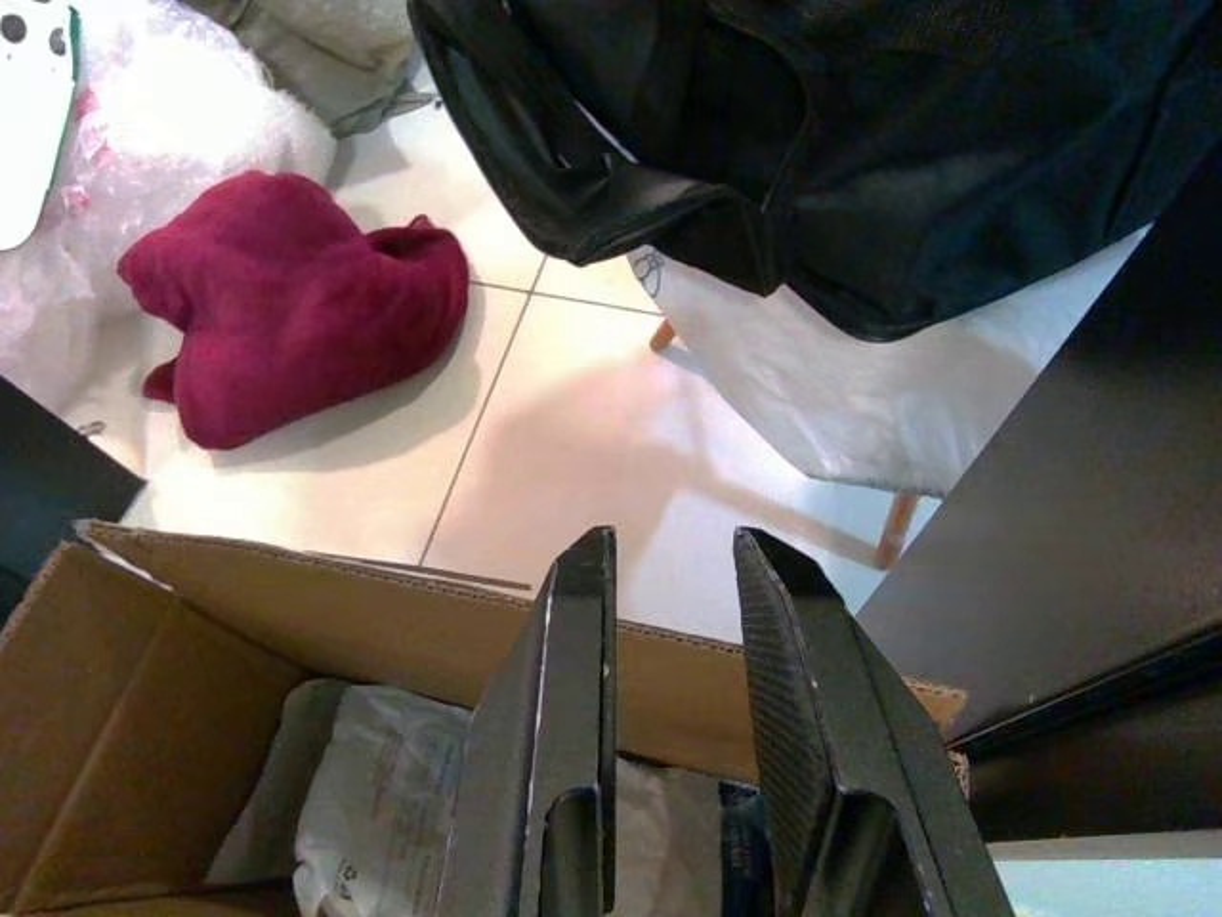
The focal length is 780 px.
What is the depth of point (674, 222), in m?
0.402
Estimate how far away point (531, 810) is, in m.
0.065
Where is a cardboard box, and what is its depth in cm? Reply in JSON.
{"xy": [155, 654], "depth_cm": 44.4}
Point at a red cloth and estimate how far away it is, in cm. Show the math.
Location: (302, 314)
Endpoints: (243, 174), (336, 404)
Size in the image = sqrt((336 - 243)^2 + (404 - 174)^2) = 248 px
Physical size: about 25.8 cm
Depth = focal length * physical size / size in the image = 780 * 25.8 / 248 = 81.1 cm
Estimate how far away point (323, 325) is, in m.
0.831
